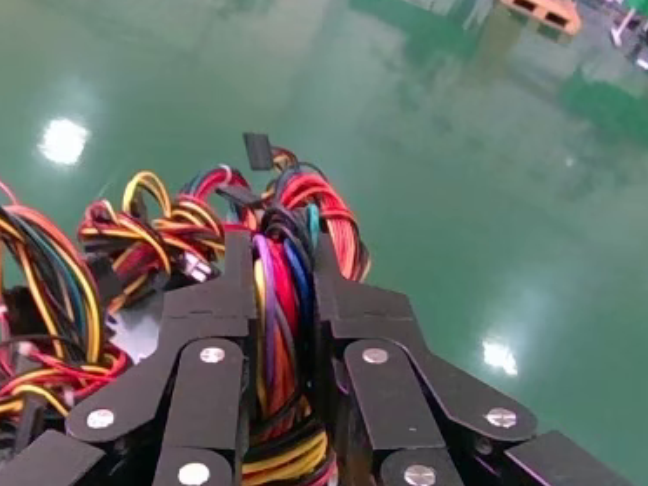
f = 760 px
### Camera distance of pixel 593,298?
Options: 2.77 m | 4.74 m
2.77 m

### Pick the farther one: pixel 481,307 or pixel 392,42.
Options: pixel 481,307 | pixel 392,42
pixel 392,42

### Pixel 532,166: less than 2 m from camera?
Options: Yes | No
No

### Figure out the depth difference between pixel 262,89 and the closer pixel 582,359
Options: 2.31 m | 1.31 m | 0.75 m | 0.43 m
0.43 m

